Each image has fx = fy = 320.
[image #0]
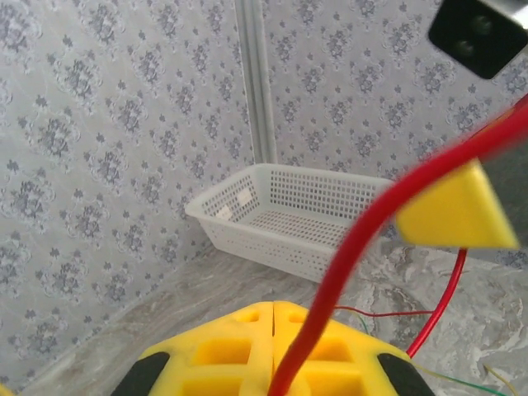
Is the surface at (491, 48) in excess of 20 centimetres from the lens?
No.
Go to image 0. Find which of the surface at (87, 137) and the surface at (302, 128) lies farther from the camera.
surface at (302, 128)
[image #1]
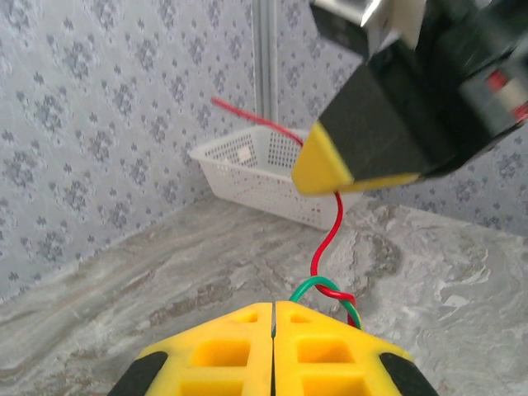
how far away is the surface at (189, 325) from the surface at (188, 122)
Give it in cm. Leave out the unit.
41.0
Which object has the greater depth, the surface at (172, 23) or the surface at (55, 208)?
surface at (172, 23)
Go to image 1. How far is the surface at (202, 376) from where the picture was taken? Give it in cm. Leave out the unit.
5.8
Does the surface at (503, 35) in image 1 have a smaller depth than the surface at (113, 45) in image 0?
Yes.
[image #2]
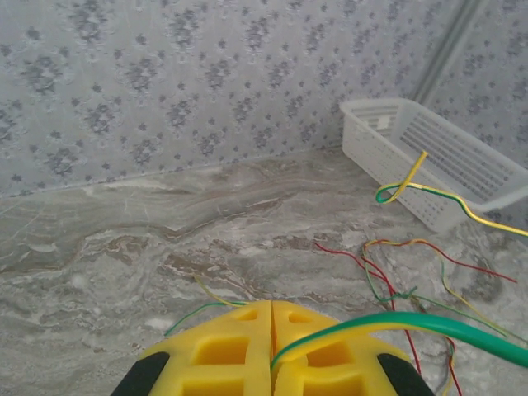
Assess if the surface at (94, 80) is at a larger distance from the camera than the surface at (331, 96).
No.
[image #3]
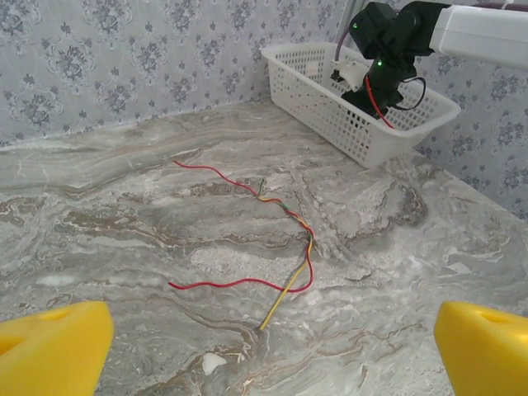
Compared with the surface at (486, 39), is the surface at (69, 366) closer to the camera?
Yes.
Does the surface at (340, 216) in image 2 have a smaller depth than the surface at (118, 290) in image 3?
No.
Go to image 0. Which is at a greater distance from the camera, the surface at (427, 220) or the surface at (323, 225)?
surface at (323, 225)
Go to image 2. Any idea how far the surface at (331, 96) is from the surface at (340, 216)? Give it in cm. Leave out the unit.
26.1
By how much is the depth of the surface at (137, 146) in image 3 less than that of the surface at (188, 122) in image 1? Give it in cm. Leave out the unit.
14.8
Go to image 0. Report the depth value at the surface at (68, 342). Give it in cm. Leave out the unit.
48.5
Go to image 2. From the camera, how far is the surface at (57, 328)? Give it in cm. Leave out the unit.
33.1
